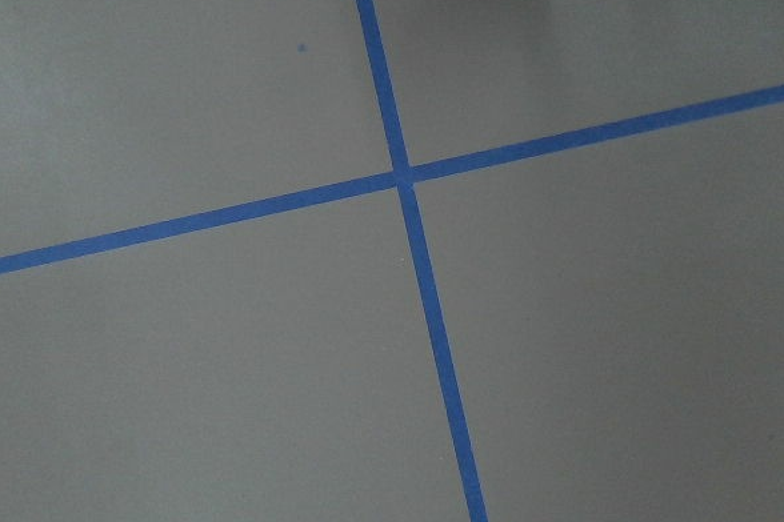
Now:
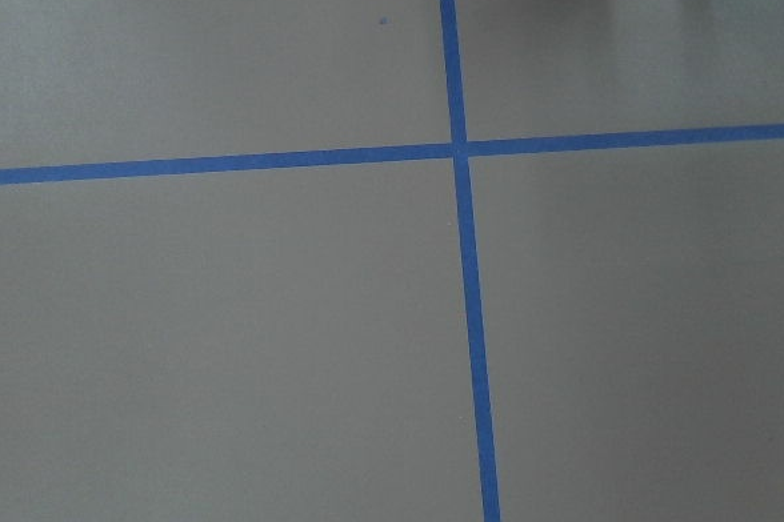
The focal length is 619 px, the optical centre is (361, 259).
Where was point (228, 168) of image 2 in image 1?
[164, 234]
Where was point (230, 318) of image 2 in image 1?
[192, 390]
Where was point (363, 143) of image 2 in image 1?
[299, 185]
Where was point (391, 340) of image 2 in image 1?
[359, 388]
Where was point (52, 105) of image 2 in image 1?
out of view
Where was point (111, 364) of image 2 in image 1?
[82, 452]
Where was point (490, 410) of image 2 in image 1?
[471, 446]
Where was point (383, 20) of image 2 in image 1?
[301, 48]
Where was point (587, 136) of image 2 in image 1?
[538, 140]
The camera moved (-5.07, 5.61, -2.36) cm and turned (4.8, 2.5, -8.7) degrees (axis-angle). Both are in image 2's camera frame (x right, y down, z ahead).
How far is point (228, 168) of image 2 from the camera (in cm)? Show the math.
Match in image 1: (164, 234)
Lens distortion: small
With the camera's turn undone = (164, 234) rotated by (-4.8, -2.5, 8.7) degrees = (137, 254)
Parallax in x = 137 - 228 = -91 px
Pixels from centre = 137 - 361 = -224 px
Depth = (focal length * move right - pixels from centre * move ahead) / parallax = (619 * (-5.07) - (-224) * (-2.36)) / (-91) = (-3138.33 - 528.64) / (-91) = -3666.97 / (-91) = 40.3 cm
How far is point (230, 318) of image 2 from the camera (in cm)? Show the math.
Match in image 1: (192, 390)
Lens distortion: small
With the camera's turn undone = (192, 390) rotated by (-4.8, -2.5, 8.7) degrees = (136, 417)
Parallax in y = 417 - 318 = 99 px
Pixels from centre = 417 - 259 = 158 px
Depth = (focal length * move down - pixels from centre * move ahead) / parallax = (619 * 5.61 - 158 * (-2.36)) / 99 = (3472.59 - (-372.88)) / 99 = 3845.47 / 99 = 38.8 cm
